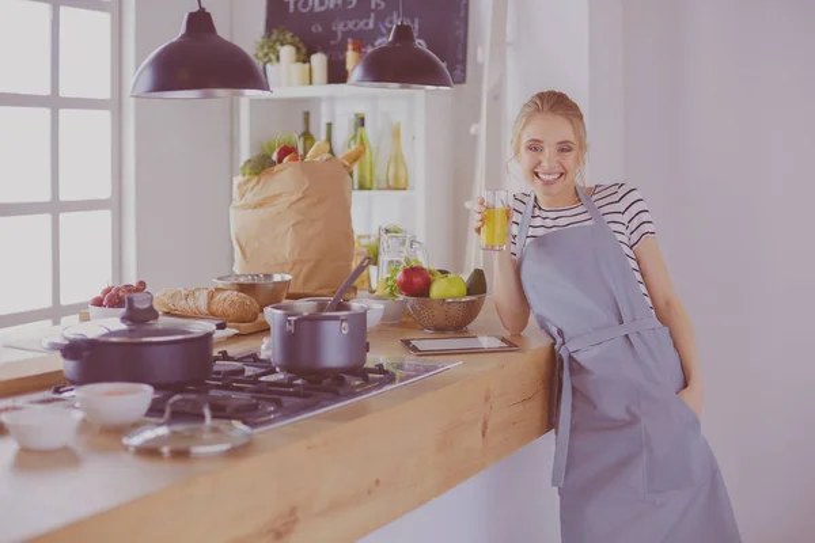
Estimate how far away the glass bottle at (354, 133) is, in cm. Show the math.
Edges: (361, 113), (352, 148)
Physical span: about 15.8 cm
Apparent span = sqrt((361 - 352)^2 + (148 - 113)^2) = 36 px
Focal length: about 1030 px
Depth = focal length * physical span / apparent span = 1030 * 15.8 / 36 = 452.1 cm
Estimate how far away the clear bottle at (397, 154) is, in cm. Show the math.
Edges: (397, 122), (397, 189)
Physical span: about 29.0 cm
Apparent span = 189 - 122 = 67 px
Depth = focal length * physical span / apparent span = 1030 * 29.0 / 67 = 445.8 cm
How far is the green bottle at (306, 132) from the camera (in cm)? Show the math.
Edges: (303, 111), (303, 159)
Physical span: about 21.8 cm
Apparent span = 159 - 111 = 48 px
Depth = focal length * physical span / apparent span = 1030 * 21.8 / 48 = 467.8 cm
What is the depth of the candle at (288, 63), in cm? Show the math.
Edges: (287, 45), (287, 86)
Physical span: about 17.9 cm
Apparent span = 86 - 45 = 41 px
Depth = focal length * physical span / apparent span = 1030 * 17.9 / 41 = 449.7 cm
